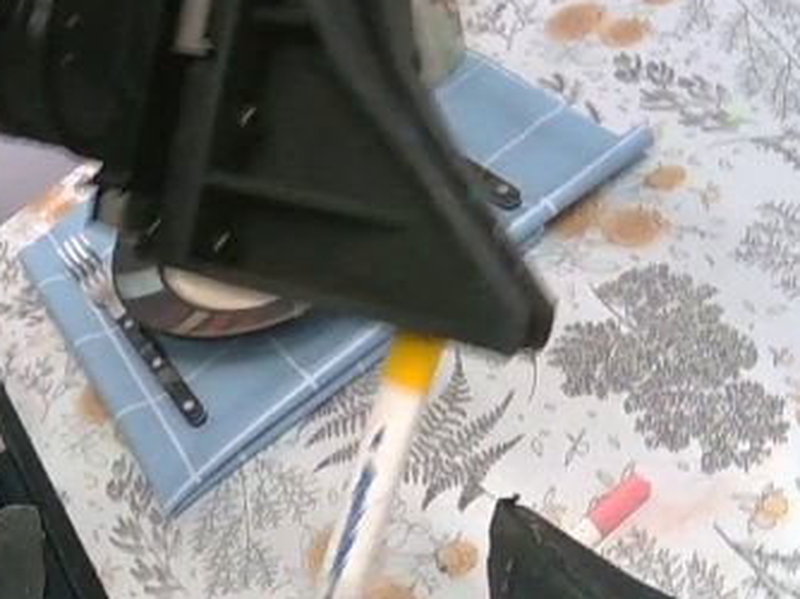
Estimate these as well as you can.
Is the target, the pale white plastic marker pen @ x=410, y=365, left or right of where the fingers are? right
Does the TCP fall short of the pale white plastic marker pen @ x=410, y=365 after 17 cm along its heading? No
